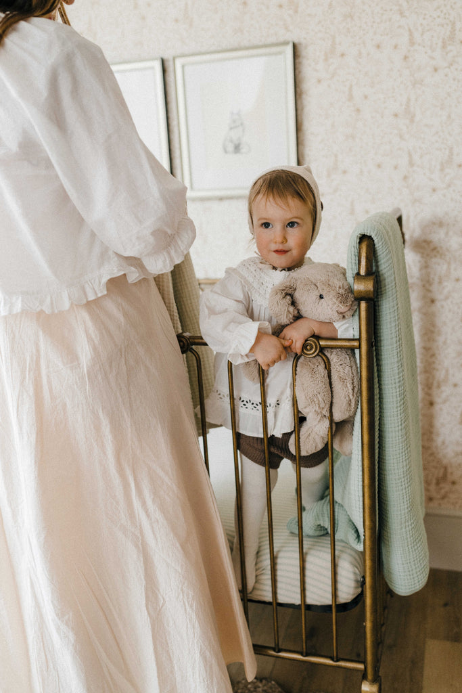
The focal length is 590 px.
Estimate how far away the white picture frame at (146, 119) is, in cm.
181.6
